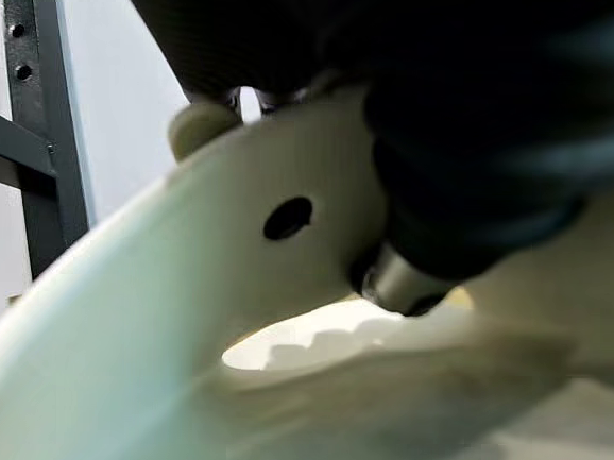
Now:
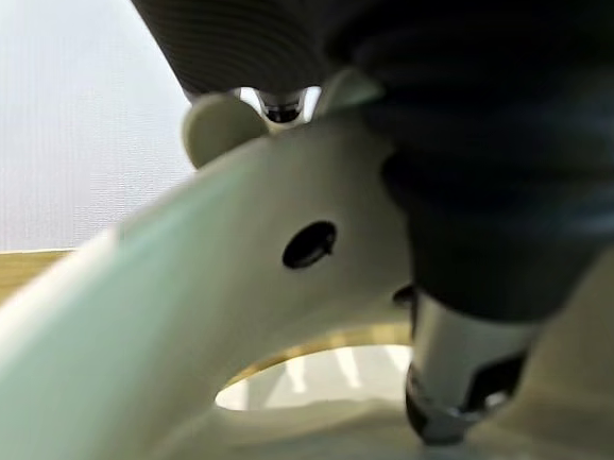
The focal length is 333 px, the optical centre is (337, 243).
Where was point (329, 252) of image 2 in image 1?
on the gripper
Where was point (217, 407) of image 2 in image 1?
on the gripper
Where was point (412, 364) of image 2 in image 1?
on the gripper
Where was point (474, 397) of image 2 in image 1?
on the gripper
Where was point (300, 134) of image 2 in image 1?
moved
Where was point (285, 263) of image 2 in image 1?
on the gripper
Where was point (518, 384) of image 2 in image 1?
on the gripper
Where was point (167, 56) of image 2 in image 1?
on the gripper
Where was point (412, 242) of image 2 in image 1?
on the gripper
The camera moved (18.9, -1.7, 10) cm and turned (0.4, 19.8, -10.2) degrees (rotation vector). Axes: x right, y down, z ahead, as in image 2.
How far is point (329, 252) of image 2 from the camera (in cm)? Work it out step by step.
Match in image 1: it moves with the camera, so can't triangulate
Depth: about 9.1 cm
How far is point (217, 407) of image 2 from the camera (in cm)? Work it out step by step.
Match in image 1: it moves with the camera, so can't triangulate
Depth: about 9.6 cm
